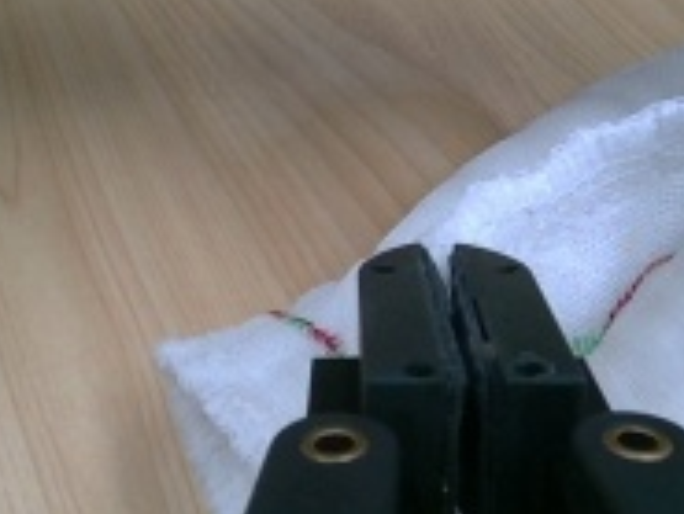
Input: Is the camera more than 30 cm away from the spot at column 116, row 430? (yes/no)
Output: No
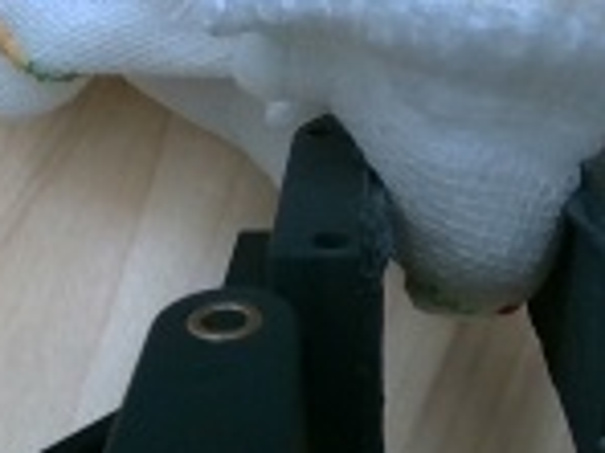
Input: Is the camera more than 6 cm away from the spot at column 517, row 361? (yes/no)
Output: Yes
